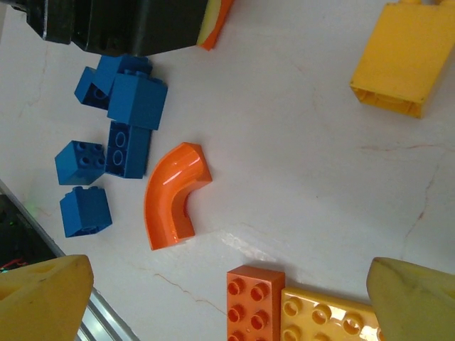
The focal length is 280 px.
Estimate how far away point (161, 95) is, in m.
0.239
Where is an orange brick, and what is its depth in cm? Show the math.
Position in the image: (253, 306)
Edges: (226, 302), (280, 304)
Apparent size = sqrt((280 - 226)^2 + (304 - 302)^2) = 54 px
True size: about 3.4 cm
Distance = focal length * true size / apparent size = 280 * 3.4 / 54 = 17.6 cm
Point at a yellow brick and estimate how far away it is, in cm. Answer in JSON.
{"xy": [409, 60], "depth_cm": 11.6}
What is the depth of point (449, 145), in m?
0.132
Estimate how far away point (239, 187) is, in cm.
19.7
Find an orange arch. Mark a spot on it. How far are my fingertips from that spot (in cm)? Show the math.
Where the fingertips would meet: pixel (230, 270), depth: about 9.4 cm
Orange arch: pixel (174, 195), depth: about 20.9 cm
Forward = object depth - fingertip depth = 20.9 - 9.4 = 11.5 cm
Right of the fingertips: about -4.0 cm
Down from the fingertips: about -1.5 cm
Total distance = sqrt(forward^2 + right^2 + down^2) = sqrt(11.5^2 + (-4.0)^2 + (-1.5)^2) = 12.3 cm
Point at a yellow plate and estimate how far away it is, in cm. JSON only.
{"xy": [326, 320], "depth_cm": 14.6}
